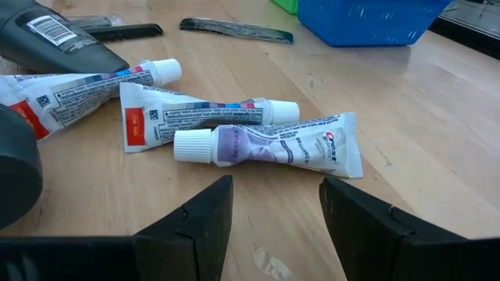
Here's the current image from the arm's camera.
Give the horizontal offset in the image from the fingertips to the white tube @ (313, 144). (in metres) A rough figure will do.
I'd say 0.02 metres to the right.
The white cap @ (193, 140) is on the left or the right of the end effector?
Should be left.
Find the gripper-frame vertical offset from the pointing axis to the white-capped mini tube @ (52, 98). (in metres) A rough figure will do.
Go 0.03 metres up.
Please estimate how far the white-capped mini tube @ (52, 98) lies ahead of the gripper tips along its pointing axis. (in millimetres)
About 28 millimetres along the axis.
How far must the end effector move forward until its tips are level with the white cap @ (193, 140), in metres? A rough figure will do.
Looks like 0.02 metres.
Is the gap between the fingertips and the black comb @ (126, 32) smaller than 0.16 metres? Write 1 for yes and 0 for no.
0
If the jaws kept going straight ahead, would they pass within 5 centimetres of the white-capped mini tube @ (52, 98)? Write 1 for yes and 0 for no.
0
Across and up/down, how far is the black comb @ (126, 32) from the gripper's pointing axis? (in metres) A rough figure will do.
Shift 0.13 metres to the left and 0.07 metres up.
